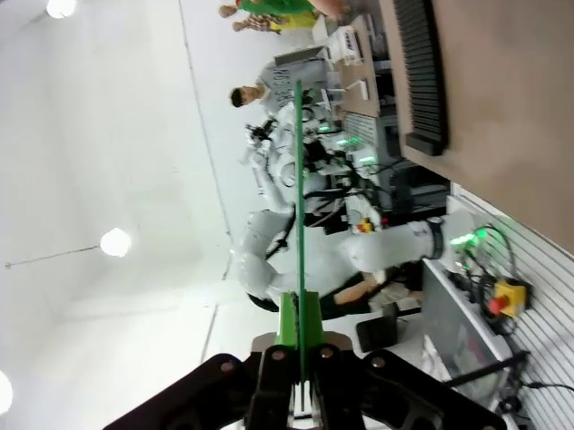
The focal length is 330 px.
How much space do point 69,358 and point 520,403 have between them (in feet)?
15.782

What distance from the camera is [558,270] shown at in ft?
1.695

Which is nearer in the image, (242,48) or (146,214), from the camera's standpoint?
(242,48)

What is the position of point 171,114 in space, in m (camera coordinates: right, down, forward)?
(-1.836, -1.597, 4.813)

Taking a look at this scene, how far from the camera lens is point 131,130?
477.9cm

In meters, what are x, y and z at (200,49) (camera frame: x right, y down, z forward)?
(-1.336, -2.556, 4.482)

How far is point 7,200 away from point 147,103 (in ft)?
9.645

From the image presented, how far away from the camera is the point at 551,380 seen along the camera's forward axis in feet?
1.661

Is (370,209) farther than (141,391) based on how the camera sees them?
No

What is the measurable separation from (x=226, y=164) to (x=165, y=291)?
89.28 inches

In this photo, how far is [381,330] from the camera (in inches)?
114.45

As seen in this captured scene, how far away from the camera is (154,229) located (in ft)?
17.933

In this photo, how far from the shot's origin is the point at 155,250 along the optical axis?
221.26 inches

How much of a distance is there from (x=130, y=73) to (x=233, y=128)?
6.390 ft

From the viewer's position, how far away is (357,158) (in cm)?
198.6

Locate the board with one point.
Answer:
(299, 170)

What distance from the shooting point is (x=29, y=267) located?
13.543 feet
